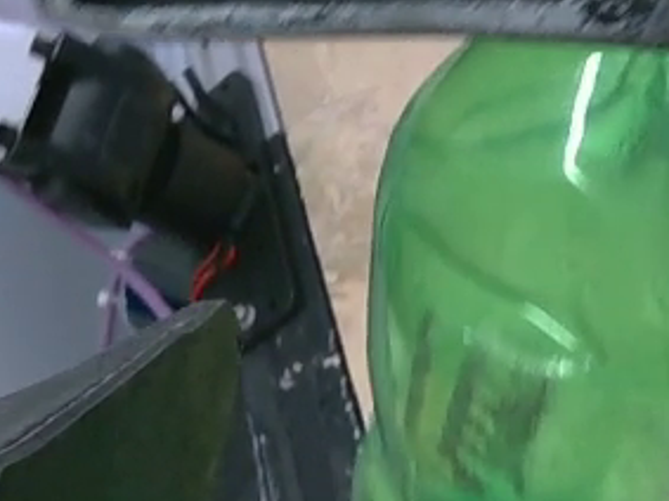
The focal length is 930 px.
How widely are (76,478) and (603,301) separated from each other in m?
0.059

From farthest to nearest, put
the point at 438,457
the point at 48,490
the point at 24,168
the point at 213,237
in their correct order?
the point at 213,237 > the point at 24,168 > the point at 438,457 > the point at 48,490

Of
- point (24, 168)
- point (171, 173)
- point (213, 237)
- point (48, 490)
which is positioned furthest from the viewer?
point (213, 237)

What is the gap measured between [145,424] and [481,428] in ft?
0.136

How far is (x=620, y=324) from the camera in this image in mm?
101

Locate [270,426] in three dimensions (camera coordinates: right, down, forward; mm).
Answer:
(-31, 90, 498)

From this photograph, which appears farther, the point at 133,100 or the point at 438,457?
the point at 133,100

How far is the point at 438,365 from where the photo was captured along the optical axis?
0.116 m

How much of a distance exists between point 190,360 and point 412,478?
0.036 metres

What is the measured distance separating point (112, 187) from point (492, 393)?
399mm

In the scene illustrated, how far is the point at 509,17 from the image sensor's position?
3.54 inches

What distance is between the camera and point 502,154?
102mm

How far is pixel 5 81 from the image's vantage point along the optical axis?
46.3 cm

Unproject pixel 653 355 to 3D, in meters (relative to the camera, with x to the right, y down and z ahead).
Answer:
(0.036, 0.012, 0.102)

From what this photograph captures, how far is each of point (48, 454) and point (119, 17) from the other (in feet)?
0.174

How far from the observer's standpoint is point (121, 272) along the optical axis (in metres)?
0.634

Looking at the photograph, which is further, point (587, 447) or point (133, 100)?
point (133, 100)

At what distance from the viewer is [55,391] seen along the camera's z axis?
111 mm

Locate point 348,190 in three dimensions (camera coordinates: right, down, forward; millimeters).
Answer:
(9, -34, 524)

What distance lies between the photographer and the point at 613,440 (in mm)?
109

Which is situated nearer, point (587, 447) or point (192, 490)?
point (587, 447)

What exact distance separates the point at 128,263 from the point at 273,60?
0.161m

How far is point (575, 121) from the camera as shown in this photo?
0.313 feet
